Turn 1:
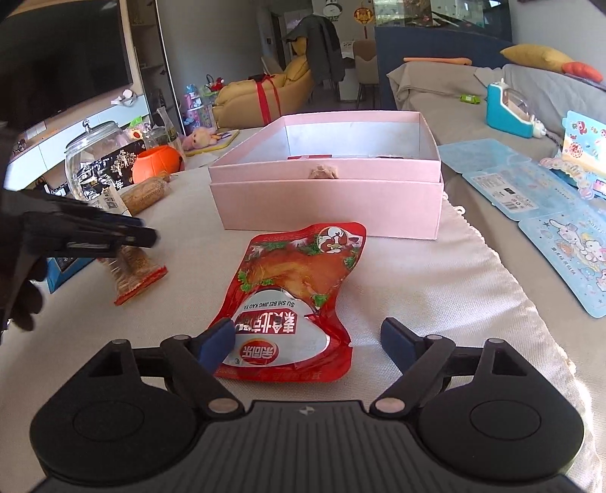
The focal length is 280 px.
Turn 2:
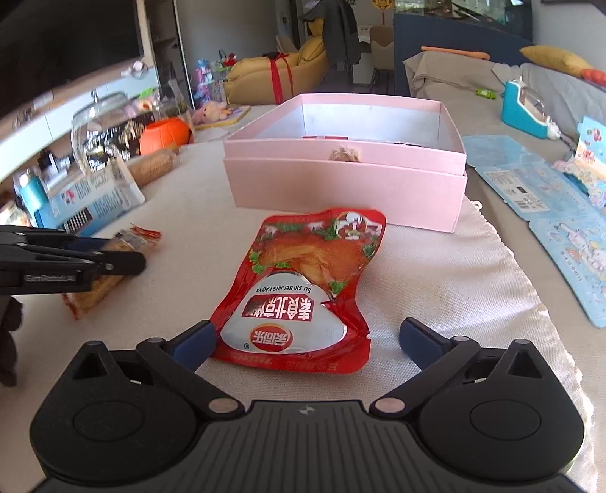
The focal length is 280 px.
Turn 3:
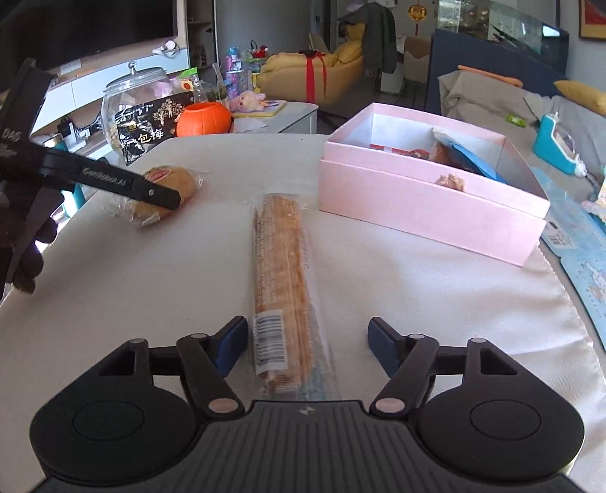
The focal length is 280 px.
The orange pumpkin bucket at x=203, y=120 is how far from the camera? 59.3 centimetres
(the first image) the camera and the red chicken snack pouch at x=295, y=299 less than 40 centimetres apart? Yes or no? yes
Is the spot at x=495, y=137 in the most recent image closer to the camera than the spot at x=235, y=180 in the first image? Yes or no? no
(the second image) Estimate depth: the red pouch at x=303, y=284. 15.5 centimetres
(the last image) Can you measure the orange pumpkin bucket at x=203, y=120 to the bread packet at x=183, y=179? 44.9 centimetres
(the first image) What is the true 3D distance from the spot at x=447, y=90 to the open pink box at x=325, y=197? 153.4 centimetres
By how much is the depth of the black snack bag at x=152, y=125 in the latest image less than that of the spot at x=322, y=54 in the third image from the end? 83.6 centimetres
